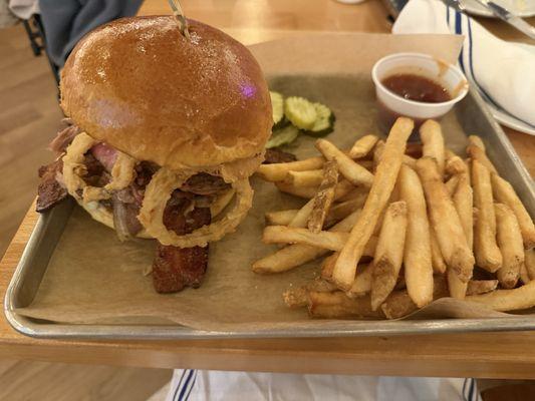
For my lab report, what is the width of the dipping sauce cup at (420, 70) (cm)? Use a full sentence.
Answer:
In reality, the dipping sauce cup at (420, 70) is 6.6 cm wide.
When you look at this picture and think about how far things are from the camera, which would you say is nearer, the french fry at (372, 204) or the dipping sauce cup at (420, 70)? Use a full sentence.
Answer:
In the comparison between the french fry at (372, 204) and the dipping sauce cup at (420, 70), the closer to the camera is the french fry.
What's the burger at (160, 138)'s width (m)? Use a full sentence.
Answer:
In reality, the burger at (160, 138) is 0.116 m wide.
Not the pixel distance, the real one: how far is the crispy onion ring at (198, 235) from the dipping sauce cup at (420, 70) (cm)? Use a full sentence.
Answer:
The real-world distance between the crispy onion ring at (198, 235) and the dipping sauce cup at (420, 70) is approximately 22.3 cm.
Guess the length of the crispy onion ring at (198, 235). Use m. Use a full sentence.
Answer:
Physically, the crispy onion ring at (198, 235) is about 0.057 m in length.
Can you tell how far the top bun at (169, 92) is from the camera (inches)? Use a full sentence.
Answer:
The estimated depth of the top bun at (169, 92) from the camera is 13.5 in.
